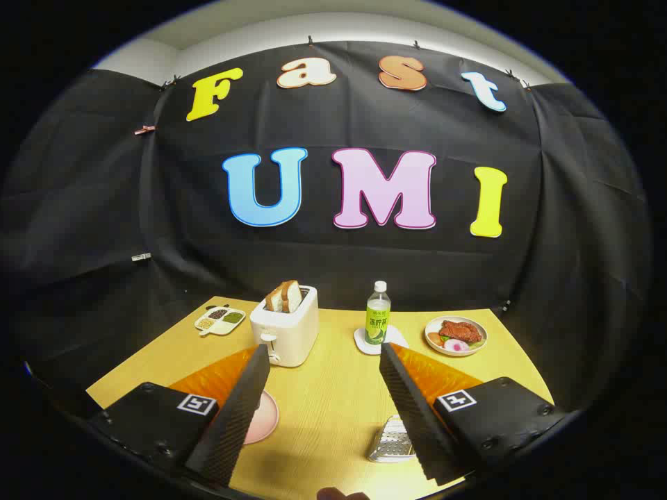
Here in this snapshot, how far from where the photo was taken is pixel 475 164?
69.6 cm

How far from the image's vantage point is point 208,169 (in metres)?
0.798

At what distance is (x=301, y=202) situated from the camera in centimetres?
80.1

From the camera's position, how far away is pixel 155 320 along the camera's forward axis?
0.875m

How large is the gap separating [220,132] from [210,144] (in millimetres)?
71

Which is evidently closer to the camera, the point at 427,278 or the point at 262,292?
the point at 427,278

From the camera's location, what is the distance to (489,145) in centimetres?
66.6

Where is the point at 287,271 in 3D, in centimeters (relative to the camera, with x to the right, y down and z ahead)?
(-18.1, 9.9, 88.7)

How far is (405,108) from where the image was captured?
666 millimetres

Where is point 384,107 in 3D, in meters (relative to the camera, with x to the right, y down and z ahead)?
(0.193, -0.606, 0.673)

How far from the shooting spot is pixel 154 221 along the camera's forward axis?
0.875 m

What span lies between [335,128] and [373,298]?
0.669 metres

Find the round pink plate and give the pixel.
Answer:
(262, 418)

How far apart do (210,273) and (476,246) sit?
1.185 metres

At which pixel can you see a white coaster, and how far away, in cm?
(362, 342), 59.5 cm

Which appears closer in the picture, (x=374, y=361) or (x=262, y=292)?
(x=374, y=361)

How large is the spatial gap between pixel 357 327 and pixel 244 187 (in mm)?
717

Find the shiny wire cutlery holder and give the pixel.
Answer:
(392, 444)

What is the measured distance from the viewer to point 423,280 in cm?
83.9
